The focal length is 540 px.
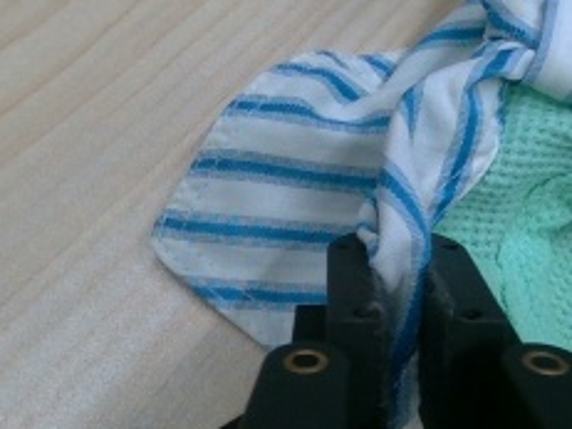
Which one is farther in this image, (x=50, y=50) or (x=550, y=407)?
(x=50, y=50)

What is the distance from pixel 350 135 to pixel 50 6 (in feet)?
0.295

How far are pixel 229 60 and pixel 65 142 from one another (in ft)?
0.145

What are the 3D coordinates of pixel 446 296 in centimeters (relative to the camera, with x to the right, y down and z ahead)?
(2.3, 1.2, 7.4)

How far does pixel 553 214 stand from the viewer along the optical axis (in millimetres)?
98

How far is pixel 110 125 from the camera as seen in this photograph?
0.438ft

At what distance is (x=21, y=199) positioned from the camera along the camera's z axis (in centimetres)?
12.5

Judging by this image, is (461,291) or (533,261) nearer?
(461,291)

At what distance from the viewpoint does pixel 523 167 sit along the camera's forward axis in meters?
0.094

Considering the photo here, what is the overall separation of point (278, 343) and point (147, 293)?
3.0 cm

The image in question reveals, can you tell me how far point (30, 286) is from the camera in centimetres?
11.8

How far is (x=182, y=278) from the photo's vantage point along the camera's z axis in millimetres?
119

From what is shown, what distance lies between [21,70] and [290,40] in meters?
0.066

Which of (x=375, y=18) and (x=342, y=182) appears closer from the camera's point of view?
(x=342, y=182)

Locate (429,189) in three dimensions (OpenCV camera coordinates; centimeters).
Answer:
(2.4, -0.4, 8.9)

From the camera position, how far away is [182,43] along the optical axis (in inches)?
5.67

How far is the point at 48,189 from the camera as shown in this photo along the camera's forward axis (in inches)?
4.98

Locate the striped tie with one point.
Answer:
[290, 194]
